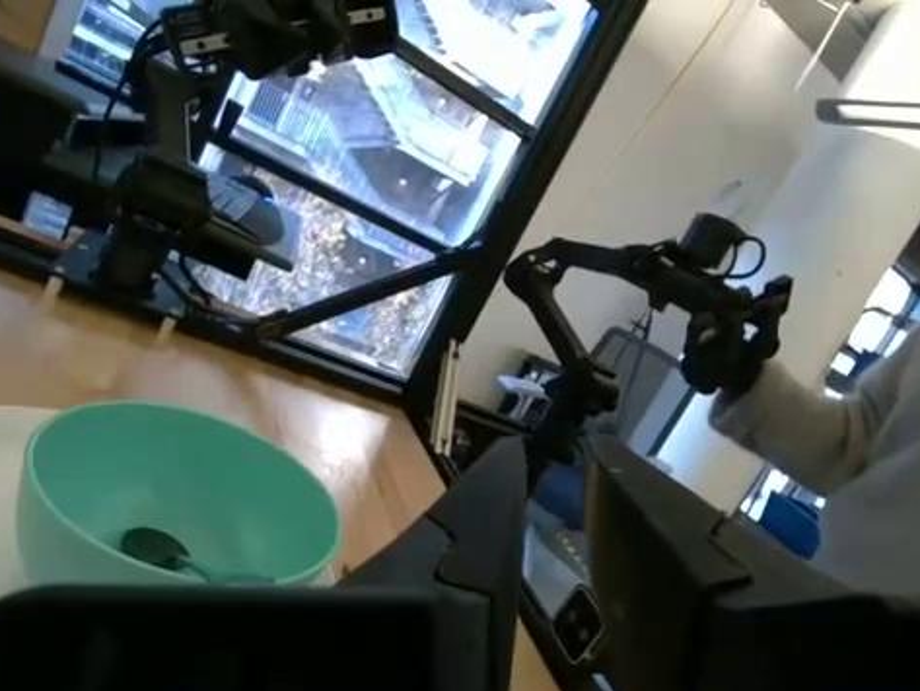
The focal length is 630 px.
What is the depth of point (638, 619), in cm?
7.9
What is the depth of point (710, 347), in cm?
79.4
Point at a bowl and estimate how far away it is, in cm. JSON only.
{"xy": [133, 464], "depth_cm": 33.7}
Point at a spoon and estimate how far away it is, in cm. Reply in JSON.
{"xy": [150, 545], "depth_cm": 32.2}
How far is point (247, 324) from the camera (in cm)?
75.0
